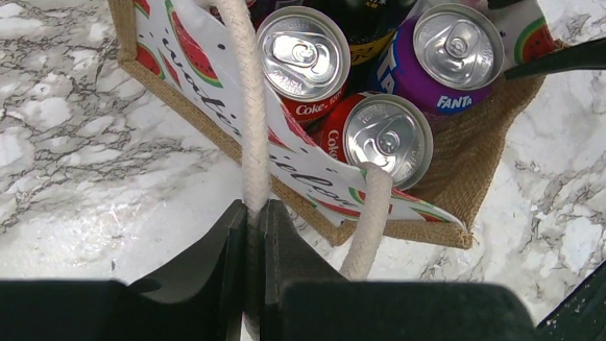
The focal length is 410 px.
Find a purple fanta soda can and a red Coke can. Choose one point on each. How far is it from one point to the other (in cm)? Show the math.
Purple fanta soda can: at (442, 62), depth: about 22.6 cm
Red Coke can: at (304, 46), depth: about 21.8 cm
Difference in the image plane: about 7.8 cm
Depth difference = 22.6 - 21.8 = 0.8 cm
Straight-line distance = sqrt(difference in the image plane^2 + depth difference^2) = sqrt(7.8^2 + 0.8^2) = 7.8 cm
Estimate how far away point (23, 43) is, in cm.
29.3
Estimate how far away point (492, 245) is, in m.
0.363
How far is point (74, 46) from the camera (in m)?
0.302
